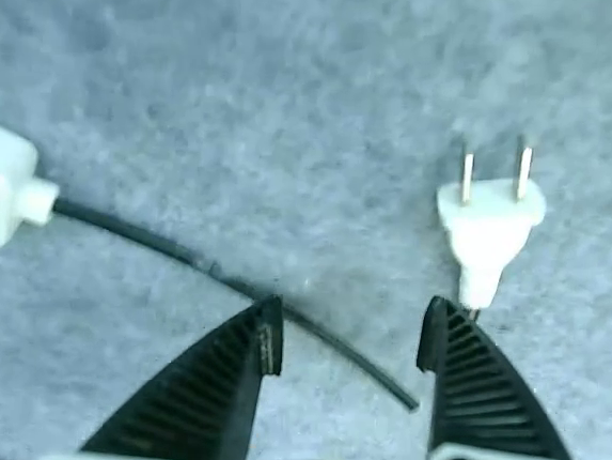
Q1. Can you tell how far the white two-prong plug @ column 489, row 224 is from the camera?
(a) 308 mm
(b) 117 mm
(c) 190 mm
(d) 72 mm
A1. b

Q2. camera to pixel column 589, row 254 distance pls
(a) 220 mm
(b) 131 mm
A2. b

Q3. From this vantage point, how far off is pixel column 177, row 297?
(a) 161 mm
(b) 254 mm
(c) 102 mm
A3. a

